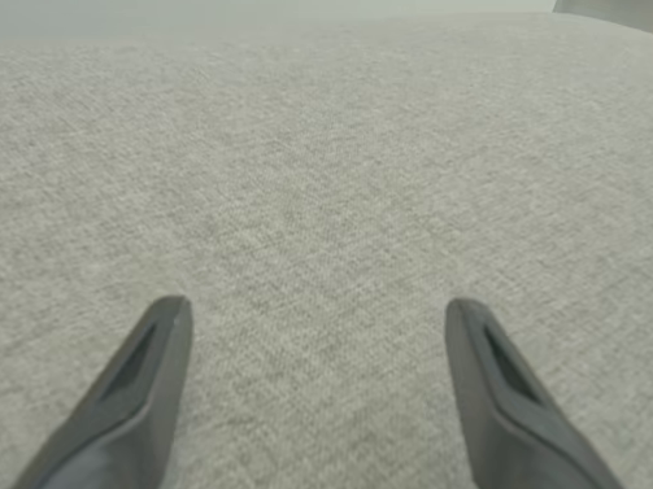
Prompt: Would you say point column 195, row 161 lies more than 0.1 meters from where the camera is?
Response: yes

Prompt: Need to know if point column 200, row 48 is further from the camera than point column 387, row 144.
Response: yes

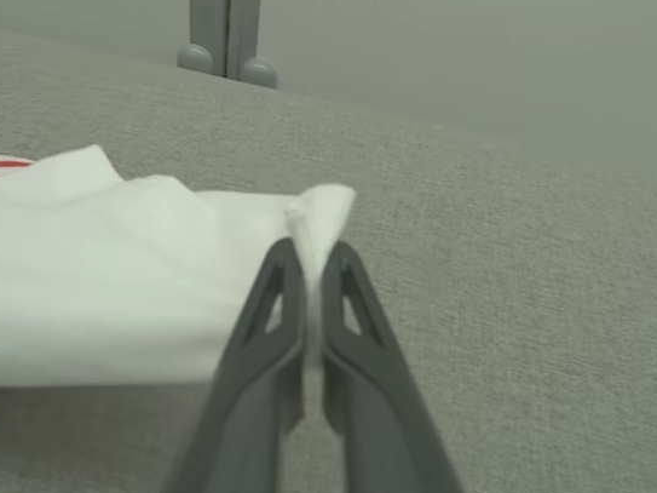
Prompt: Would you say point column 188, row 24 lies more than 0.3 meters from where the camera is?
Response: yes

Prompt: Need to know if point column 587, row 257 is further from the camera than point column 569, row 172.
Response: no

